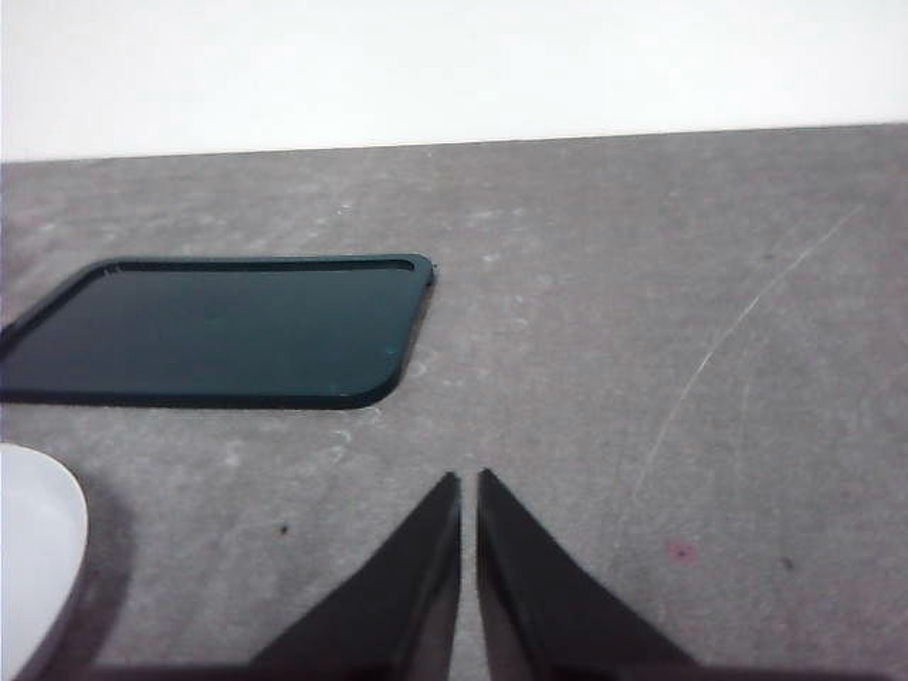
Question: my fingertips and the white plate seen at 46,517: how far apart? Reply in plain English.
Answer: 9.5 inches, roughly.

